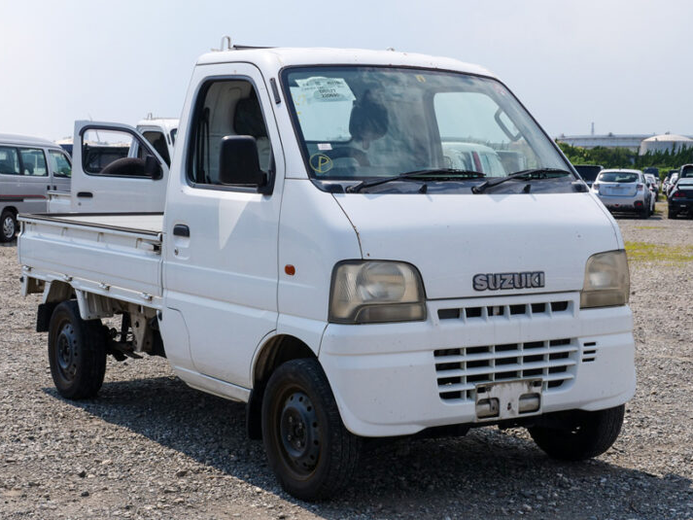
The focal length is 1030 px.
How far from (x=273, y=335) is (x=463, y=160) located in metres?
1.42

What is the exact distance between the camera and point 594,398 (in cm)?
509

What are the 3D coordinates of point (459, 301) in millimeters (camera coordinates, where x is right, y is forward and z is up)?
(513, 4709, -190)

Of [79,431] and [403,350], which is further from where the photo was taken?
[79,431]

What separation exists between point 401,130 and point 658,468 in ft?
7.62

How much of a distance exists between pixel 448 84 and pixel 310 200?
144cm

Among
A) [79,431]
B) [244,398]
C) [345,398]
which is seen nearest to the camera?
[345,398]

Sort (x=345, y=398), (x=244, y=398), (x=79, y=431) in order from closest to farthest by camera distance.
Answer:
1. (x=345, y=398)
2. (x=244, y=398)
3. (x=79, y=431)

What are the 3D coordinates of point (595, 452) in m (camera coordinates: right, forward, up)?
(1.33, 5.57, -1.03)

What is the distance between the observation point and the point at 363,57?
5.60 meters

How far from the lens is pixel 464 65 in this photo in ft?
19.8

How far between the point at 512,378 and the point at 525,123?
5.49 feet

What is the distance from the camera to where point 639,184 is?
33764mm

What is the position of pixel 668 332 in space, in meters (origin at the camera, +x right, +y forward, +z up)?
(3.25, 10.51, -0.74)

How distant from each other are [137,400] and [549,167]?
11.4 ft

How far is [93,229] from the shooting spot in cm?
686

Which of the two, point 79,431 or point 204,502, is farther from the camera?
point 79,431

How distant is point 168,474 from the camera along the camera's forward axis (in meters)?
5.46

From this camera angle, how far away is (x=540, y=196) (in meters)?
5.18

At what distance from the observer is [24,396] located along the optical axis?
7.37 metres

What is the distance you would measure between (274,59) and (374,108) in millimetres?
582

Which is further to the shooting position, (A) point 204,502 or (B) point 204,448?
(B) point 204,448

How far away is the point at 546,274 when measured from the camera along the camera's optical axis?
16.1 feet
